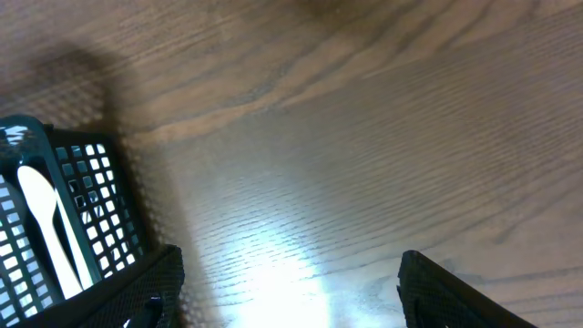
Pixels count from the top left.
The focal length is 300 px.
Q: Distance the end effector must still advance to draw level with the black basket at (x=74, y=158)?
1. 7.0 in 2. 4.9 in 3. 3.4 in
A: 2. 4.9 in
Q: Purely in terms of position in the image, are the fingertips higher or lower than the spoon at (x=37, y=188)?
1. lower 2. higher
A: 1. lower
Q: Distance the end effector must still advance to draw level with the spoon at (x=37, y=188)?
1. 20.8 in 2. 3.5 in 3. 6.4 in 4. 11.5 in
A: 3. 6.4 in
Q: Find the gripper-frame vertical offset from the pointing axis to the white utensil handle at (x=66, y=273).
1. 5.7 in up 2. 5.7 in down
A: 2. 5.7 in down
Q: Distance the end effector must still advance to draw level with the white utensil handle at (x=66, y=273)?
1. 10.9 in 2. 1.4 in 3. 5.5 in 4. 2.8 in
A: 3. 5.5 in
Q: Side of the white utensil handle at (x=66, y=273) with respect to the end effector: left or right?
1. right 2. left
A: 2. left
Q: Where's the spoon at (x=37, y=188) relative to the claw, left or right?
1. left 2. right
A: 1. left
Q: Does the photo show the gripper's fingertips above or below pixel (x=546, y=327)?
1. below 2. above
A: 2. above
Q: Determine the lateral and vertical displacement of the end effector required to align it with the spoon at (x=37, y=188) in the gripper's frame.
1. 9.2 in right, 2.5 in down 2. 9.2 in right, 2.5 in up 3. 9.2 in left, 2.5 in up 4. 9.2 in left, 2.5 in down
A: 4. 9.2 in left, 2.5 in down
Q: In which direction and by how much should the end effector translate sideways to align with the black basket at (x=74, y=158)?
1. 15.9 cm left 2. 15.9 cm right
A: 1. 15.9 cm left
